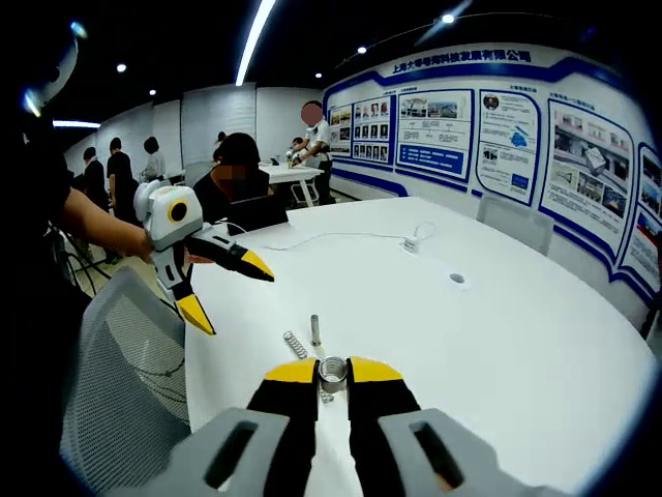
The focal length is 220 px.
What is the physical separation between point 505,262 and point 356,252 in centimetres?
50.2

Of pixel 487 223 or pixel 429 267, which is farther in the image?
pixel 487 223

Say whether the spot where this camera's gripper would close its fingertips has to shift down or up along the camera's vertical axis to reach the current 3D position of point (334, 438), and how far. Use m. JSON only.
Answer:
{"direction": "down", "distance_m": 0.150}

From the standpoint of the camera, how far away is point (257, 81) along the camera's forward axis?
3.330m

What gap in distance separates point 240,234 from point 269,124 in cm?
437.8

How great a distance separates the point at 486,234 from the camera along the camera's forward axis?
0.761 metres

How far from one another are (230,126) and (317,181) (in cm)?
280.3

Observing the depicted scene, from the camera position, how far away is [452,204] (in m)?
2.201

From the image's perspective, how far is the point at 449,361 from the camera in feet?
0.913

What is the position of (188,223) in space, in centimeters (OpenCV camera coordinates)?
(-18.0, -4.1, 22.3)

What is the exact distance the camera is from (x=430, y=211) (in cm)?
98.5

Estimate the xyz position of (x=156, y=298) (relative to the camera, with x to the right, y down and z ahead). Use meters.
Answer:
(-0.321, 0.076, 0.290)

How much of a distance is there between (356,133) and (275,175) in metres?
2.126

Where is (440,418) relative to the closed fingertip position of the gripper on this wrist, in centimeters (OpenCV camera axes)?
(2.8, -1.3, -7.9)

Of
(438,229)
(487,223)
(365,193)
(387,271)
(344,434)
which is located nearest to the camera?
(344,434)

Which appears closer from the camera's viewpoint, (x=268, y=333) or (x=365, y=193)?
(x=268, y=333)

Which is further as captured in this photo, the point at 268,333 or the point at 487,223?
the point at 487,223

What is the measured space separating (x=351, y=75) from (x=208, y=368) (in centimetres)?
446.3

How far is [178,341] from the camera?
313 mm

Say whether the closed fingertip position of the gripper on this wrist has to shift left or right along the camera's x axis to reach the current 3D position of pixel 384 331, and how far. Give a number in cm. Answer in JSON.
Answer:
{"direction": "right", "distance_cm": 7.9}

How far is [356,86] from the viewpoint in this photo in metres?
2.987

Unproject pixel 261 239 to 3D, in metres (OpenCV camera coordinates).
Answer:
(-0.234, -0.053, 0.664)

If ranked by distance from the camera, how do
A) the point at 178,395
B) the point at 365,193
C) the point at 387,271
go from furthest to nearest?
1. the point at 365,193
2. the point at 387,271
3. the point at 178,395

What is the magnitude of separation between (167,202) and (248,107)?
4849 mm

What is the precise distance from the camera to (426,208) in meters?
1.024

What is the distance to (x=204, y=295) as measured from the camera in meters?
0.409

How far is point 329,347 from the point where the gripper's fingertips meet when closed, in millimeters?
208
